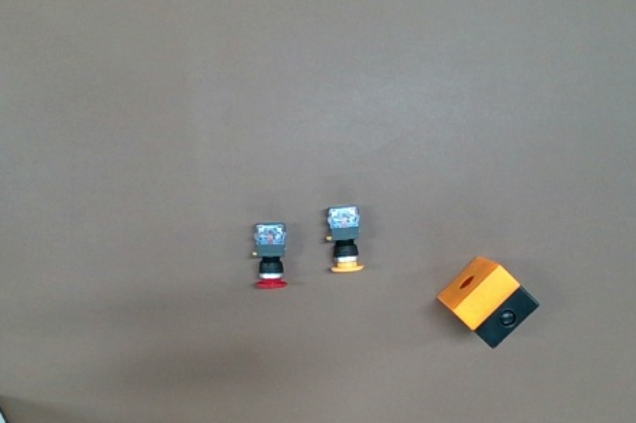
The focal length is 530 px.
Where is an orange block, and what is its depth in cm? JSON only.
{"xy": [485, 284], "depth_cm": 57.4}
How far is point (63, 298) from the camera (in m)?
0.67
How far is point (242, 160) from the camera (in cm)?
63.7
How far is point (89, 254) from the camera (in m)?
0.66
